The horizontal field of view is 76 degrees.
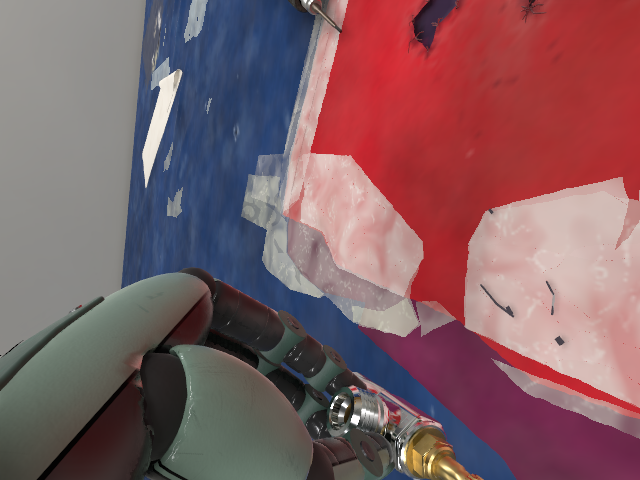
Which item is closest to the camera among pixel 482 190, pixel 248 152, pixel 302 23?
pixel 482 190

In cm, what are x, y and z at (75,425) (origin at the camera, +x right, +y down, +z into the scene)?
(-3.3, 2.5, 5.5)

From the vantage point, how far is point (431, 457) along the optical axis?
0.13 metres

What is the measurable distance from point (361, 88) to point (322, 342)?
0.615 ft

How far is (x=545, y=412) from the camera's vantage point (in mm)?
171

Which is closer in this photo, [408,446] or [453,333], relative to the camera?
[408,446]

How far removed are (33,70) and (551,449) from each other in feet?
3.95

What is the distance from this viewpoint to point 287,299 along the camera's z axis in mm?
360

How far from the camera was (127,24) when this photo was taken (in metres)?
1.05

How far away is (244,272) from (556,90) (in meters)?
0.34

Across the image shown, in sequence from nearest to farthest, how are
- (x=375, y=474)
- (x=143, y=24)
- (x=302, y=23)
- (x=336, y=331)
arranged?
(x=375, y=474), (x=336, y=331), (x=302, y=23), (x=143, y=24)

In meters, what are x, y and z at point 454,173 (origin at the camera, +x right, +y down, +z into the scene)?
(0.070, -0.035, 0.213)

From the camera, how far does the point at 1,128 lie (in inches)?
37.08

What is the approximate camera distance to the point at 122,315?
0.08m

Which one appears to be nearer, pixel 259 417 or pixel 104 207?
pixel 259 417

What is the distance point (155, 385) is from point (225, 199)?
1.452ft

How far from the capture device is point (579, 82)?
0.542ft

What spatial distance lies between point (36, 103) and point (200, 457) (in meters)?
1.17

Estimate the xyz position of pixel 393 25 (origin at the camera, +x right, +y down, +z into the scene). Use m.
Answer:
(0.047, -0.136, 0.259)

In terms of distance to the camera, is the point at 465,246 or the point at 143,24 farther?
the point at 143,24

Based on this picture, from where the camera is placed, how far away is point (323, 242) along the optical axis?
1.033 ft

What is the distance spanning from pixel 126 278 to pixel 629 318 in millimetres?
1082

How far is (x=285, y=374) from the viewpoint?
148 millimetres
